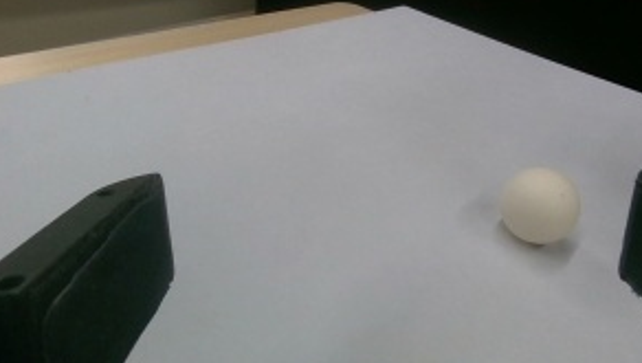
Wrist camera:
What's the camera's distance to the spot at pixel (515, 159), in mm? 320 mm
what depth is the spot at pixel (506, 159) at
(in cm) 31.9 cm
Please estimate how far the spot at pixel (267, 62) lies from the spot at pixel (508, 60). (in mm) 246 mm
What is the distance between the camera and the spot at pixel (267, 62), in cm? 40.9 cm
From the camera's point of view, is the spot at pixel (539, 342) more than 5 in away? yep
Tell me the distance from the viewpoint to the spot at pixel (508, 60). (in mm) 470 mm
